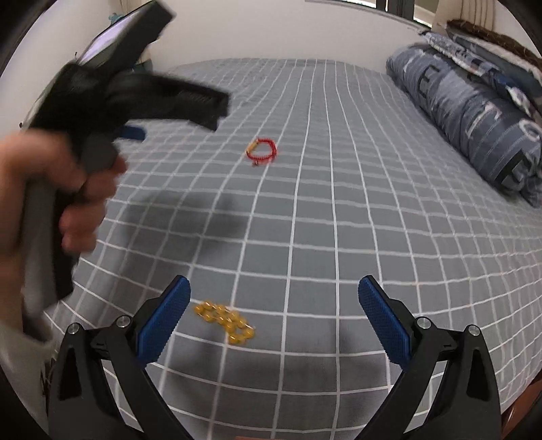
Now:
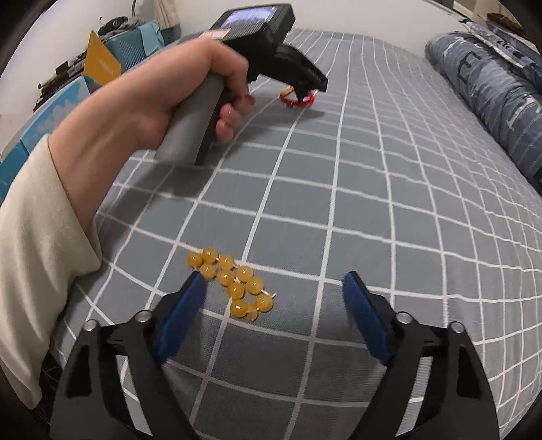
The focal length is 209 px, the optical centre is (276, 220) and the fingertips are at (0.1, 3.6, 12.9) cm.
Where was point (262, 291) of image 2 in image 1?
[246, 325]
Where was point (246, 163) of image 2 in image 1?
[223, 230]
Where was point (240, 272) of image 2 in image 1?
[230, 315]
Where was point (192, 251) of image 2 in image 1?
[195, 303]
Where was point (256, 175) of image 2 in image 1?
[234, 240]
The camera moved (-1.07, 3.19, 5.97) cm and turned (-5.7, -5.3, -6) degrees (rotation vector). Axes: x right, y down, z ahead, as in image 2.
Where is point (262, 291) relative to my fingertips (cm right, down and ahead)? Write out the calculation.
Match in image 1: (246, 325)
Lens distortion: too large to triangulate
Estimated depth ≈ 11.4 cm
Right of the camera = (x - centre x) * depth / focal length = (262 - 276) * 11.4 / 209 = -0.8 cm
Down from the camera = (y - centre y) * depth / focal length = (291 - 220) * 11.4 / 209 = 3.9 cm
From the fingertips = (right, down, depth) - fingertips = (-0.8, 3.9, 11.4) - (0.1, 3.6, 12.9) = (-0.9, 0.3, -1.5) cm
Between the fingers? yes
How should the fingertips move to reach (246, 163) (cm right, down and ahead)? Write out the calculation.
Match in image 1: (223, 230)
Lens distortion: small
Without the rotation = (223, 230) rotated by (5.7, 5.3, 6) degrees = (243, 205)
Parallax in y = 205 - 163 = 42 px
Pixels from centre = 205 - 220 = -15 px
Depth = (focal length * move down - pixels from centre * move ahead) / parallax = (209 * 3.19 - (-15) * 5.97) / 42 = (666.71 - (-89.55)) / 42 = 756.26 / 42 = 18.0 cm
Right of the camera = (x - centre x) * depth / focal length = (246 - 276) * 18.0 / 209 = -2.6 cm
Down from the camera = (y - centre y) * depth / focal length = (163 - 220) * 18.0 / 209 = -4.9 cm
From the fingertips = (right, down, depth) - fingertips = (-2.6, -4.9, 18.0) - (0.1, 3.6, 12.9) = (-2.7, -8.5, 5.1) cm
Between the fingers? no
